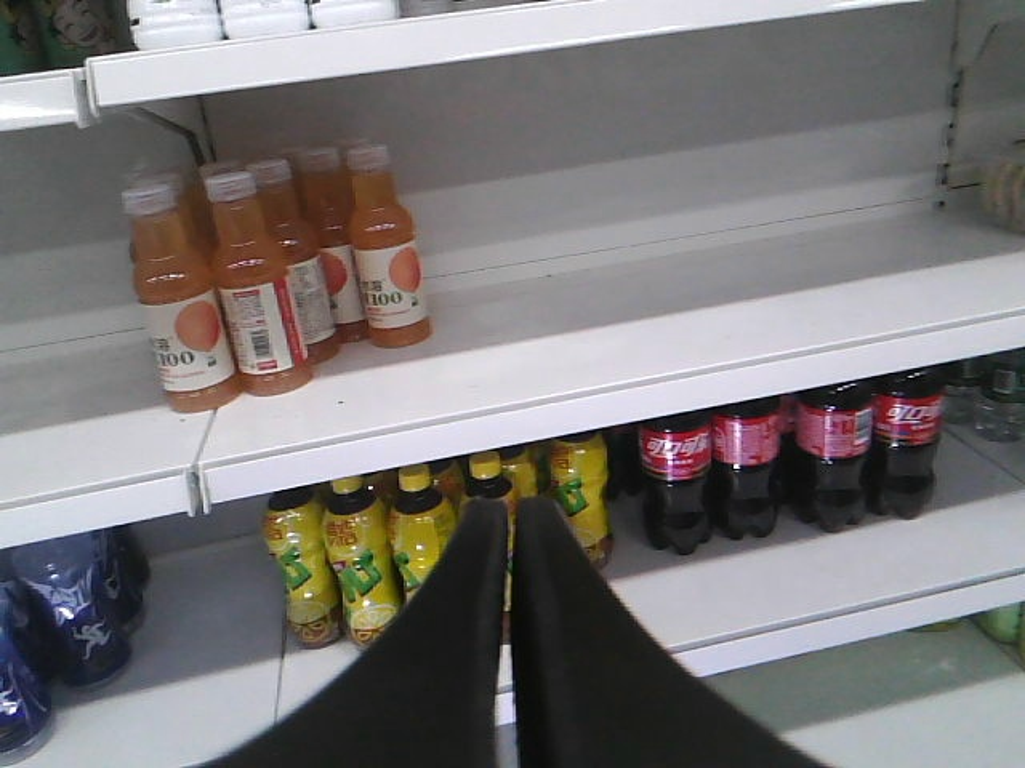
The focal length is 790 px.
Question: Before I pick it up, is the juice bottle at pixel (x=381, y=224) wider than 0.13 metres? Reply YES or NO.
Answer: NO

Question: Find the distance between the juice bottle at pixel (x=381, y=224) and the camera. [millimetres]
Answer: ~767 millimetres

